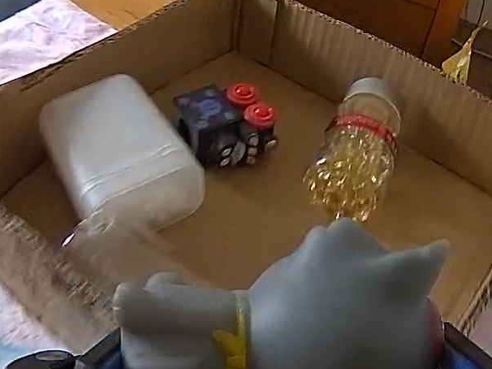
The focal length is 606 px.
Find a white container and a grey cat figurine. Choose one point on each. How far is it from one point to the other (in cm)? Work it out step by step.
White container: at (119, 143), depth ~ 29.4 cm
Grey cat figurine: at (313, 347), depth ~ 11.1 cm
Offset across the image ~ 10.4 cm
Depth offset = 29.4 - 11.1 = 18.3 cm
Total distance = sqrt(offset across the image**2 + depth offset**2) = sqrt(10.4**2 + 18.3**2) = 21.0 cm
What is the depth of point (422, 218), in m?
0.353
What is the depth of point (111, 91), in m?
0.317
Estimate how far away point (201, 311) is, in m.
0.114
